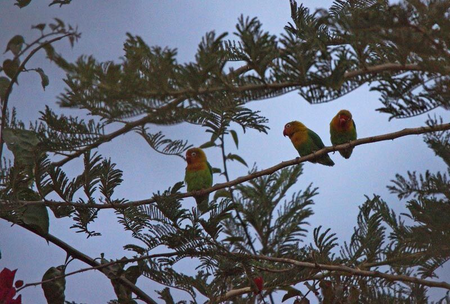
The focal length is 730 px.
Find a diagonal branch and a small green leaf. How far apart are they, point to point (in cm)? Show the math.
Diagonal branch: pixel (236, 89), depth: about 127.7 cm
Small green leaf: pixel (22, 144), depth: about 153.6 cm
Offset in the image plane: about 45.9 cm
Depth offset = 153.6 - 127.7 = 25.9 cm
Total distance = sqrt(offset in the image plane^2 + depth offset^2) = sqrt(45.9^2 + 25.9^2) = 52.7 cm
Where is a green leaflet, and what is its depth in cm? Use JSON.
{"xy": [36, 218], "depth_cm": 158.0}
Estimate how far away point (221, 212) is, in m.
1.642
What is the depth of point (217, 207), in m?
1.651
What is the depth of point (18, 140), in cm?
153.7
